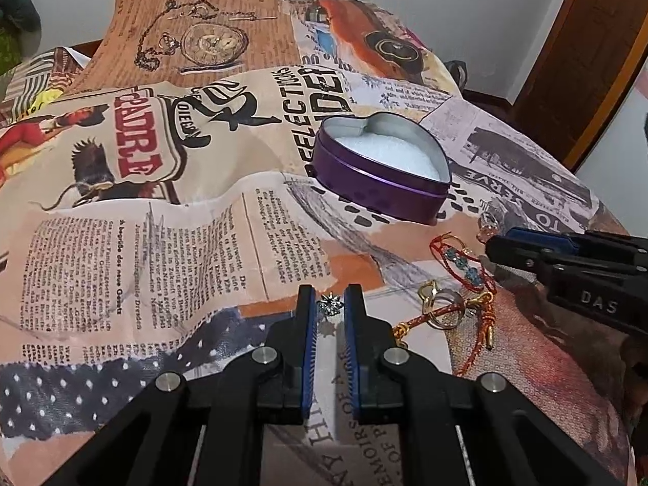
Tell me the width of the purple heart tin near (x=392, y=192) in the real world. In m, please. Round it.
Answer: 0.09
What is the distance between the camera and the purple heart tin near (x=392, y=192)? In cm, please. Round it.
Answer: 20
